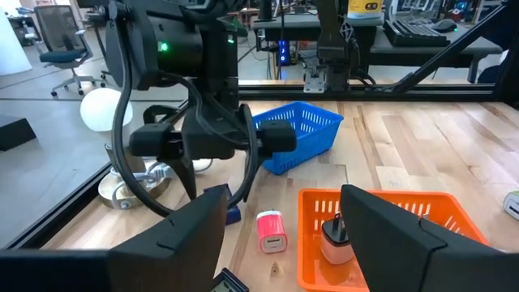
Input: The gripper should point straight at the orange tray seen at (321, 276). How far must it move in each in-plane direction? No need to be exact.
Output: 47 millimeters to the right, 147 millimeters down
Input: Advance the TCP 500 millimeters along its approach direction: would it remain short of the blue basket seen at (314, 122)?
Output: no
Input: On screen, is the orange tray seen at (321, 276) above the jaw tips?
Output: no
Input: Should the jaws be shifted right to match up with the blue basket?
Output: yes
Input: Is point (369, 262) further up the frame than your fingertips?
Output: no
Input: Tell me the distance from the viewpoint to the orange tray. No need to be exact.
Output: 253 millimeters
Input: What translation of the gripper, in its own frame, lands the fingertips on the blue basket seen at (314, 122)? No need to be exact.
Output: 80 millimeters to the right, 58 millimeters down, 354 millimeters forward
